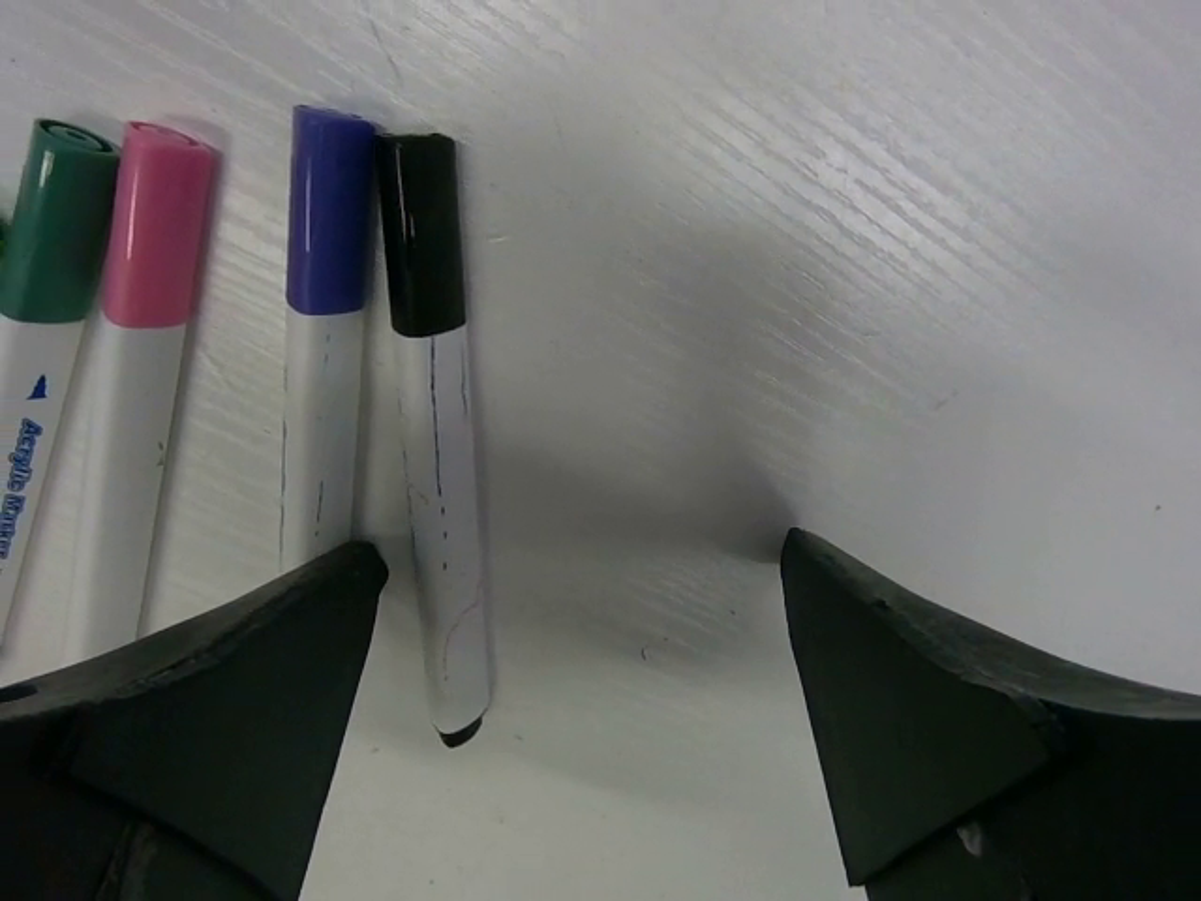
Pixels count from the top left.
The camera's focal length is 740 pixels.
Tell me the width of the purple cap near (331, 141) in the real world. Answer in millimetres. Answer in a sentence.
The true width of the purple cap near (331, 141) is 12 mm.

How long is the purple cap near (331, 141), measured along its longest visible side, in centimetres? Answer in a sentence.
In real life, the purple cap near (331, 141) is about 3.1 cm long.

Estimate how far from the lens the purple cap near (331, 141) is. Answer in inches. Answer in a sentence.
The purple cap near (331, 141) has a depth from the camera of 4.3 in.

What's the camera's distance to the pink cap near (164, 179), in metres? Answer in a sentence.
Looking through the camera, the pink cap near (164, 179) is about 0.113 m away.

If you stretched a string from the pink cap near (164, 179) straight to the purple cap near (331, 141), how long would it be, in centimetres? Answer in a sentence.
Taking depth into account, the pink cap near (164, 179) and the purple cap near (331, 141) are 2.7 cm apart.

